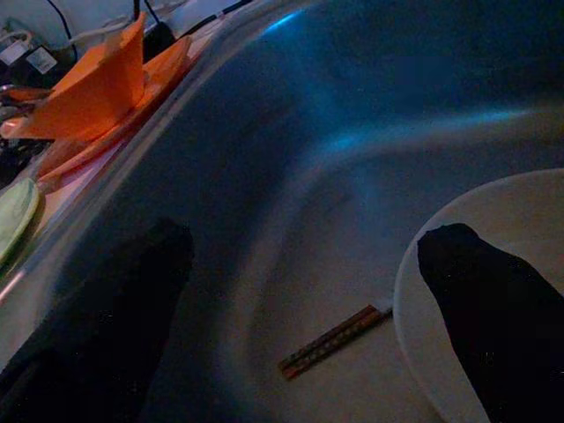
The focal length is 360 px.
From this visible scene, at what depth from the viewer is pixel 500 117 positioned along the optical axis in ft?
1.07

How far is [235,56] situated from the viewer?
36.4 centimetres

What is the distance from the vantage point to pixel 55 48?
68.5cm

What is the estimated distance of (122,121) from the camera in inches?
15.26

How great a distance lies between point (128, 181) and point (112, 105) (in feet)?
0.41

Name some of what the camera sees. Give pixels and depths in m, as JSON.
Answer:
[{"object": "thin stick", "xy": [334, 340], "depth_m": 0.284}]

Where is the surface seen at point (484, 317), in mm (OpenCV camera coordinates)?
(42, 23, 73)

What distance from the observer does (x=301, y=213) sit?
1.321 ft

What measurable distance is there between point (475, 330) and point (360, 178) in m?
0.33

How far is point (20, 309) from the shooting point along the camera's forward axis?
0.22 m

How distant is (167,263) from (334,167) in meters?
0.35

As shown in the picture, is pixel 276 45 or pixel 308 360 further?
pixel 276 45

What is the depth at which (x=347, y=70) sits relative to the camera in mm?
360

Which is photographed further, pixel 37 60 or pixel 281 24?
pixel 37 60

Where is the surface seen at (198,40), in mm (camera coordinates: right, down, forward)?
(-111, -219, 459)

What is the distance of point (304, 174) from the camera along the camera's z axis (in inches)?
16.45

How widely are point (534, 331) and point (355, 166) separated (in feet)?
1.16

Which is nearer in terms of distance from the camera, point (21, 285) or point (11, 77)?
point (21, 285)
